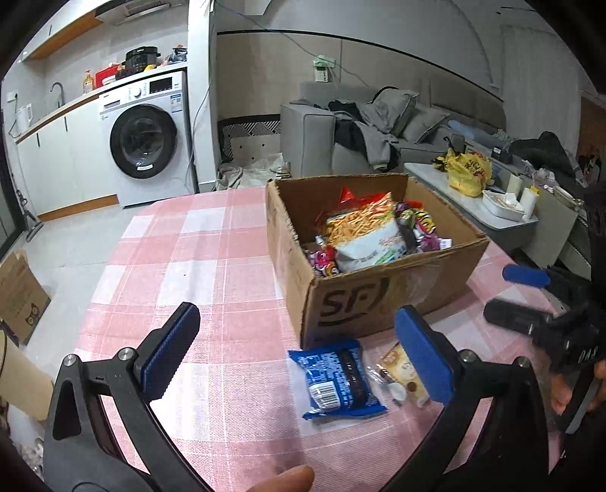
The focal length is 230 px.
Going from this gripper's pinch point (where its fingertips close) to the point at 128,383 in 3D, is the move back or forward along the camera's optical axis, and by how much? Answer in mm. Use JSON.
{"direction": "back", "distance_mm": 84}

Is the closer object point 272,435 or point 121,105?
point 272,435

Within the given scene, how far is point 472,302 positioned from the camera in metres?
0.318

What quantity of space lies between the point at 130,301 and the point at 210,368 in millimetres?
187

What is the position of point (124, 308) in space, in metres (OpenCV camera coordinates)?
(-0.279, 0.114, 0.289)

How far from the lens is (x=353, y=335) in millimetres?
261

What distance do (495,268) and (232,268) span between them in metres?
0.557

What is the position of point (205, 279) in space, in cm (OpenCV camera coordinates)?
(-15.0, 6.7, 35.6)

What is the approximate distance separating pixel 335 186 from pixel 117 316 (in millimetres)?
414

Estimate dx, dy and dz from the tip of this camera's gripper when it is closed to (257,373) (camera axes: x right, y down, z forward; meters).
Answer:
(-0.047, 0.125, 0.109)

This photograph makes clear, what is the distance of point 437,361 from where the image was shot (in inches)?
2.55

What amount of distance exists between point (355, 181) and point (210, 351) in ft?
1.100

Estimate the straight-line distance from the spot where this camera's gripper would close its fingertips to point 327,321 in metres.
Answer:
0.110

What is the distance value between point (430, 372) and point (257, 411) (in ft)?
0.699

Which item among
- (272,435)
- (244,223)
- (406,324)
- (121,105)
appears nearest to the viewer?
(406,324)

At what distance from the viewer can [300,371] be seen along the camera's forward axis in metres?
0.244

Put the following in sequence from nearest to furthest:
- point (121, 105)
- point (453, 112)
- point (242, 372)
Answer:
point (242, 372) → point (121, 105) → point (453, 112)

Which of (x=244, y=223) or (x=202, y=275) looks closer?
(x=202, y=275)

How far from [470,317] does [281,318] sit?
31.1 cm

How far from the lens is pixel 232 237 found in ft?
1.469

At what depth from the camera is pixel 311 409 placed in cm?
20.3

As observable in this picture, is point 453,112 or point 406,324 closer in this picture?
point 406,324

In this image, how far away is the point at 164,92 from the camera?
1253 millimetres

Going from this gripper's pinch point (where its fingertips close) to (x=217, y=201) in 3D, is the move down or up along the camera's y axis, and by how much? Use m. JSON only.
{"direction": "up", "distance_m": 0.125}

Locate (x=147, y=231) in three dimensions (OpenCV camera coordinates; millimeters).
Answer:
(-341, -15, 453)

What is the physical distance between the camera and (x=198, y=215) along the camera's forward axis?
51.0 cm

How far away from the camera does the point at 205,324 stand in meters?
0.288
